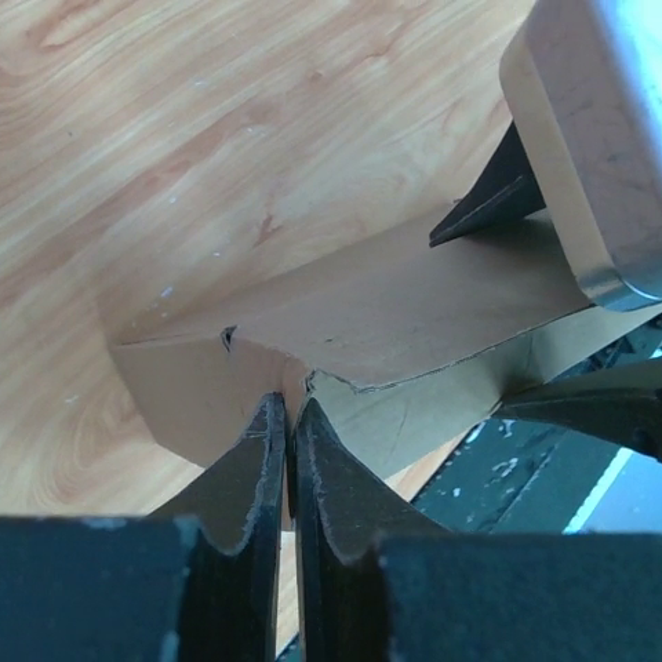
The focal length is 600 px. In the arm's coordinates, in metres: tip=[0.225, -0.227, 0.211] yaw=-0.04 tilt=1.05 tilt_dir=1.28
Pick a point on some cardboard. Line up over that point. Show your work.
Cardboard: pixel (404, 330)
Where the gripper would land: (225, 404)
Error right in the image ≈ 0.027 m
Error up in the image ≈ 0.019 m
Image right, in the arm's axes = (cos(yaw), sin(yaw)) = (cos(-0.04), sin(-0.04)) = (0.999, -0.040)
Image up, in the arm's axes = (-sin(yaw), cos(yaw)) = (0.040, 0.999)
Move = error right * image right + error up * image up = 0.027 * (0.999, -0.040) + 0.019 * (0.040, 0.999) = (0.028, 0.018) m
New position = tip + move = (0.225, -0.227) + (0.028, 0.018) = (0.253, -0.209) m
Length of the move = sqrt(0.028^2 + 0.018^2) = 0.033 m
Lined up already (within 0.02 m)? 0.033 >= 0.02, so no
